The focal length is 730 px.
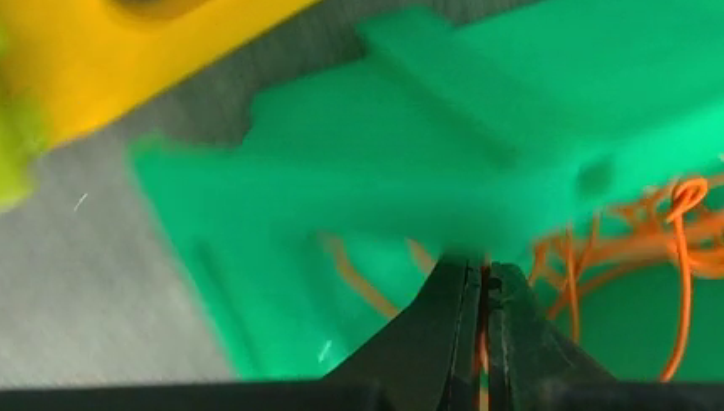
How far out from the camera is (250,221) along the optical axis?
5.05 inches

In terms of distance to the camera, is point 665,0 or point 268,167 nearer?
point 268,167

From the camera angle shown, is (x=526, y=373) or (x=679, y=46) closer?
(x=526, y=373)

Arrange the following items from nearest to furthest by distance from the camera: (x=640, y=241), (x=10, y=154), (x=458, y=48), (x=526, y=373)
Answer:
1. (x=526, y=373)
2. (x=10, y=154)
3. (x=458, y=48)
4. (x=640, y=241)

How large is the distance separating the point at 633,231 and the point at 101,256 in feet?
0.47

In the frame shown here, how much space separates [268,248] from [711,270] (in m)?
0.14

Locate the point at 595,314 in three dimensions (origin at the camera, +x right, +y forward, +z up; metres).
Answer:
(0.072, 0.216, -0.034)

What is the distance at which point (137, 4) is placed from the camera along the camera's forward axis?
5.46 inches

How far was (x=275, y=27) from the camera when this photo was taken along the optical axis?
0.504 ft

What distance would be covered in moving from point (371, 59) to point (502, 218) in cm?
6.9

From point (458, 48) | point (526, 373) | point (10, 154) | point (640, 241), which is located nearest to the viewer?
point (526, 373)

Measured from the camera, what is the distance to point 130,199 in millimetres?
160

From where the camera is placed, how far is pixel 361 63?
0.16m

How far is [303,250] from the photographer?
5.31 inches

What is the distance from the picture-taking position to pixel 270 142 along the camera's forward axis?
14.1 cm

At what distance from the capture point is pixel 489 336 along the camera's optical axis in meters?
0.10

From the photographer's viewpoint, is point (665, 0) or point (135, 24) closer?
point (135, 24)

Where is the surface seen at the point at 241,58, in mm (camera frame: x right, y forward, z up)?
(-24, 154, 30)

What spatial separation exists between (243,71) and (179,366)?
0.07 m

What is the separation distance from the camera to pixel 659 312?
0.21 meters

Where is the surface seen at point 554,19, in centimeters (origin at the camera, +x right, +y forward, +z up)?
(4.4, 15.9, 4.2)

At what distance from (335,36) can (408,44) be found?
0.02m

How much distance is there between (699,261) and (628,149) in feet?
0.42
